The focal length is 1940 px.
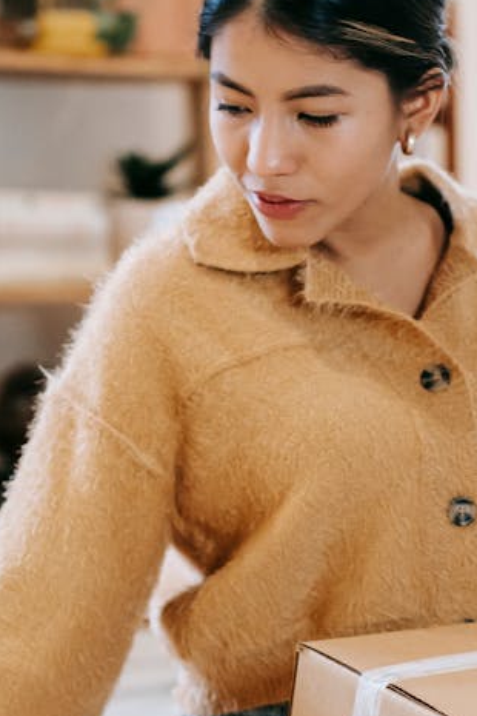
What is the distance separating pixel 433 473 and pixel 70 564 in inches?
10.7

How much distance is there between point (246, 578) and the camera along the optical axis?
1372 mm

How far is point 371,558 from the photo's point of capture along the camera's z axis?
1387 mm

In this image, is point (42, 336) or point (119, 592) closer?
point (119, 592)

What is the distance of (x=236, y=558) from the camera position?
139cm

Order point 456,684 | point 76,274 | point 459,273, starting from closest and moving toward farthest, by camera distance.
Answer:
point 456,684
point 459,273
point 76,274

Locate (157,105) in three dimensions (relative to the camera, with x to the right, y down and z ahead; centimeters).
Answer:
(-15, -48, 377)

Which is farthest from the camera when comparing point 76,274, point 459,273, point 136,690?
point 76,274

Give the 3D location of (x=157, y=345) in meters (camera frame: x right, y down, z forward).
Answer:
(-0.06, -0.01, 1.37)

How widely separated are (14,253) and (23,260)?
21mm

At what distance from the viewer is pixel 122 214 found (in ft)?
11.3

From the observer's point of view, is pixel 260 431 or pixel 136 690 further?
pixel 136 690

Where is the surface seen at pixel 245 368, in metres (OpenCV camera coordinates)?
(0.00, 0.01, 1.38)

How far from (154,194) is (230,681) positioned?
2193 millimetres

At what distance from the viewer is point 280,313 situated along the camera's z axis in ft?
4.63

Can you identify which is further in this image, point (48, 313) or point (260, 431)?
point (48, 313)

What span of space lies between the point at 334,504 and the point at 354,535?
0.04m

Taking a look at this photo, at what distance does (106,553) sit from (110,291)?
0.21m

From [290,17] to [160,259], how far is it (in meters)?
0.21

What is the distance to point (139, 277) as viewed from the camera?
1.41 m

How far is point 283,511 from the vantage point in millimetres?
1361

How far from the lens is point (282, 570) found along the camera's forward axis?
4.48ft

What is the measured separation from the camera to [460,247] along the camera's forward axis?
4.89 feet
